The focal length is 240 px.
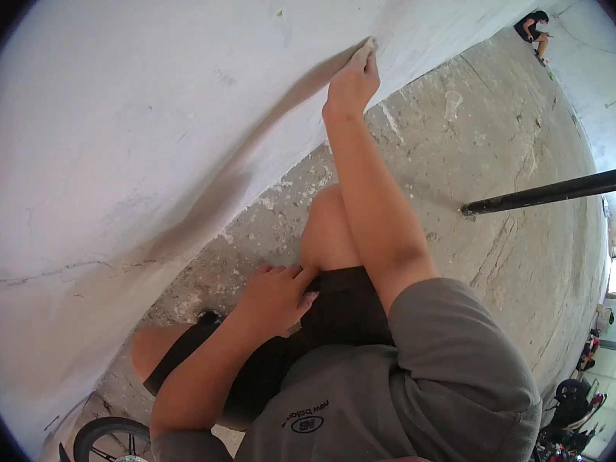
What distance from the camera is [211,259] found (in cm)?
68.3

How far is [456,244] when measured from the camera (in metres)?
0.848

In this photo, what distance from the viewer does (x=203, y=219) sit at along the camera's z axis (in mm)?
464

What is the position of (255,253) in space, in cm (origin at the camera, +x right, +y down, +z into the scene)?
(-16.1, 6.9, 71.1)

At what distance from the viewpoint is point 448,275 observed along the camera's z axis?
83.3cm

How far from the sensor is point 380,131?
2.668ft

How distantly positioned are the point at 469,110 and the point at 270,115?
1200 mm

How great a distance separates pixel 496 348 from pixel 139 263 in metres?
0.483

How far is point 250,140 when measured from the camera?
33.0cm

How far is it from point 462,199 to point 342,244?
31.85 inches

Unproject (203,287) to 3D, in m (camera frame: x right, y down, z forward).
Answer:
(-0.326, 0.175, 0.677)

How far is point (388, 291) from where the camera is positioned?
288 millimetres

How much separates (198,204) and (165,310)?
49.1 cm

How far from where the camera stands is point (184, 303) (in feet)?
2.152

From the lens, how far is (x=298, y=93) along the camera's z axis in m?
0.301

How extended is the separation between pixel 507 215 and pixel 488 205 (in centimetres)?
46.5

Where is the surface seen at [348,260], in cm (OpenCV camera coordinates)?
(5.9, 4.3, 34.7)
